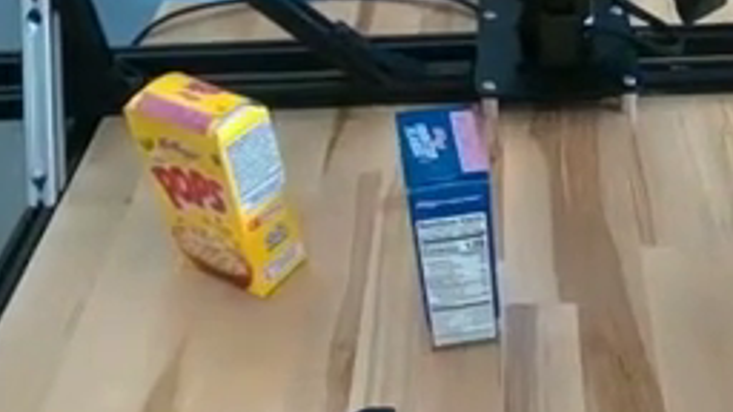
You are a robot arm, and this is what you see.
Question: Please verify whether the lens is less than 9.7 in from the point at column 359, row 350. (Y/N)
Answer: N

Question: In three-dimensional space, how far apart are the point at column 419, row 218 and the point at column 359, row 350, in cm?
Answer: Approximately 11.3 cm

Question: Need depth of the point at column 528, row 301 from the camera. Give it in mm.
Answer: Approximately 565 mm

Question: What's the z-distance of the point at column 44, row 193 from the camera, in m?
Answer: Approximately 0.710 m

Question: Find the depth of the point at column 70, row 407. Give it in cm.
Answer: Approximately 55.5 cm

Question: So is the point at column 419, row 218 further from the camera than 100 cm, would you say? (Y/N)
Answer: N

